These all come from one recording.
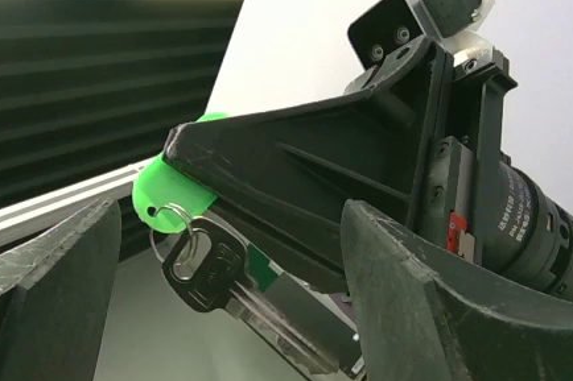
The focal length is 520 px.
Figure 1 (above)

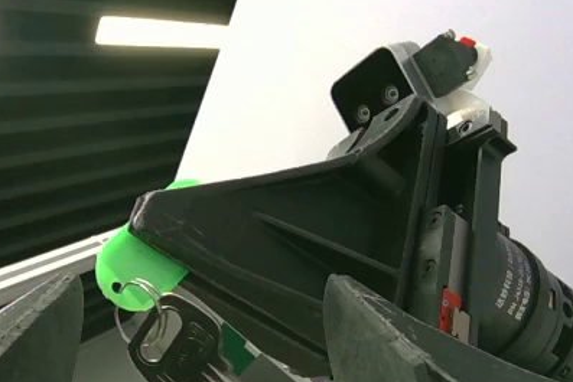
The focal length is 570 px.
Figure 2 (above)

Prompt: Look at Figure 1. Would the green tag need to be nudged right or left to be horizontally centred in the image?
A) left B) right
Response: B) right

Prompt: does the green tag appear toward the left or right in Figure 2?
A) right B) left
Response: B) left

